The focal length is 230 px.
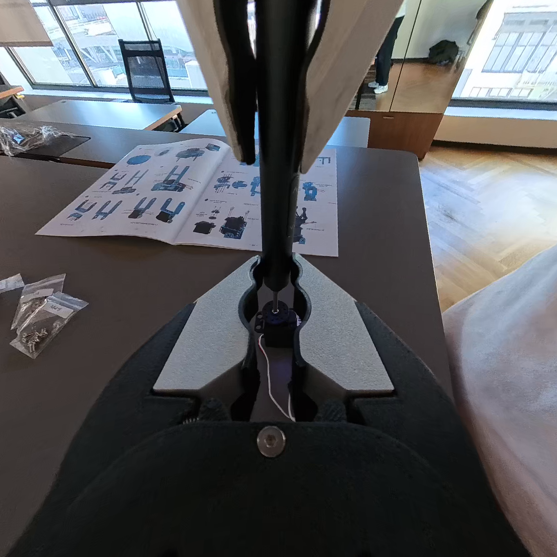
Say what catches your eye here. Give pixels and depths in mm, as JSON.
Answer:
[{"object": "small black servo motor", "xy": [276, 328], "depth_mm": 183}, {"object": "dark counter", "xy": [150, 271], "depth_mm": 275}, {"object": "open instruction booklet", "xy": [168, 193], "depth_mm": 355}]

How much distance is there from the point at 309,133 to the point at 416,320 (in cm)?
21.3

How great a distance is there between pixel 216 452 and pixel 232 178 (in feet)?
1.330

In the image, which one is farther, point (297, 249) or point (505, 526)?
point (297, 249)

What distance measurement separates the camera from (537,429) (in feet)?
0.460

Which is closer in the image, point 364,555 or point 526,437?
point 364,555

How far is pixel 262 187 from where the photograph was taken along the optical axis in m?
0.095

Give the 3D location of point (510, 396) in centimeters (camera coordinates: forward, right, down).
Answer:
(15.7, 15.5, 7.9)

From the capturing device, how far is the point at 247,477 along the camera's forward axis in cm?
4.5

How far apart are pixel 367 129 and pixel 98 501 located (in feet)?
5.903

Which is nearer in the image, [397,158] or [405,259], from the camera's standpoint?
[405,259]

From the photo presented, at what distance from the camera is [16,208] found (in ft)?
1.206

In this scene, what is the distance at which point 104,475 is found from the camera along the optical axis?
4.6 centimetres

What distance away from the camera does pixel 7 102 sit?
213.1 cm

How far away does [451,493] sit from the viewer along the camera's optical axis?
0.141ft

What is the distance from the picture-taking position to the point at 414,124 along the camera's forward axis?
2.281 m

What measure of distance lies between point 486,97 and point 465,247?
6.874 feet

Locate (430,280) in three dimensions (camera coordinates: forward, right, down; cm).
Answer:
(25.1, 16.3, 0.2)
